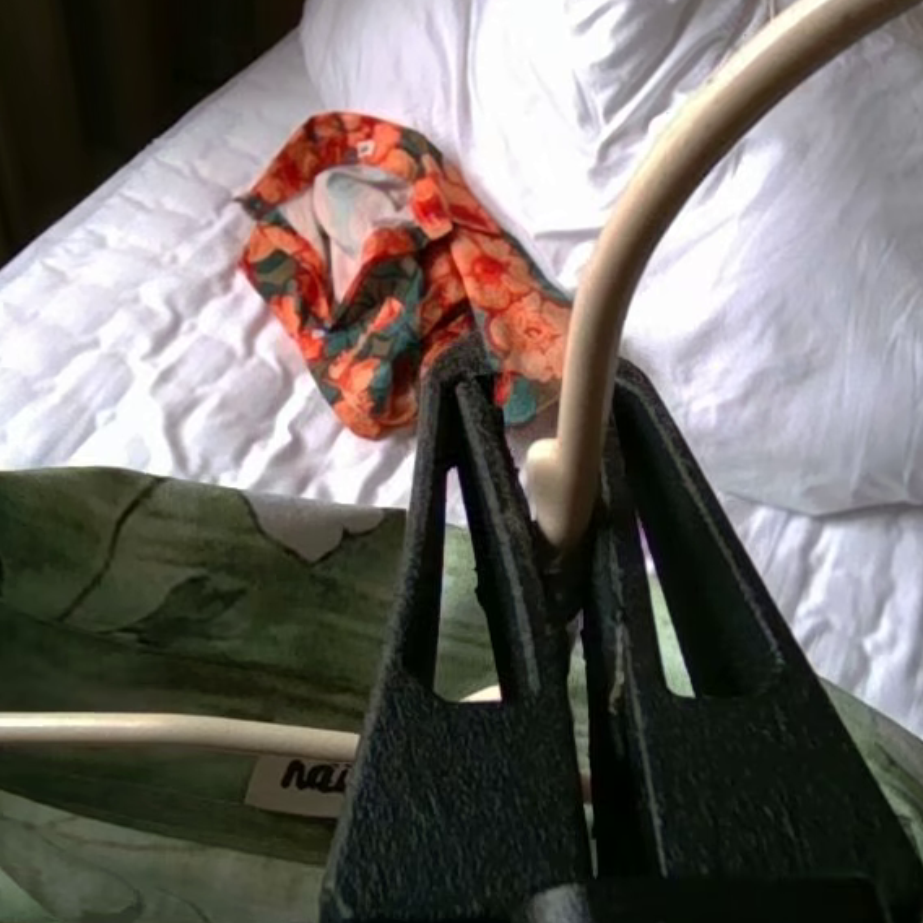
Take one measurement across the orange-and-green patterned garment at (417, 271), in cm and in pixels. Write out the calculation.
Actual size ~ 23.0 cm
Edge pixels: (305, 366), (488, 212)
Apparent size = sqrt((488 - 305)**2 + (366 - 212)**2) = 239 px
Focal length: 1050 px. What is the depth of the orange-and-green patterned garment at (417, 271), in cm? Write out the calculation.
Depth = focal length * actual size / apparent size = 1050 * 23.0 / 239 = 101.0 cm
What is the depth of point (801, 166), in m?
0.881
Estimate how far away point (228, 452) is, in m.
0.934
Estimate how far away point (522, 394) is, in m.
0.929
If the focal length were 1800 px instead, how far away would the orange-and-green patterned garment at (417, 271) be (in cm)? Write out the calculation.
Depth = focal length * actual size / apparent size = 1800 * 23.0 / 239 = 173.2 cm
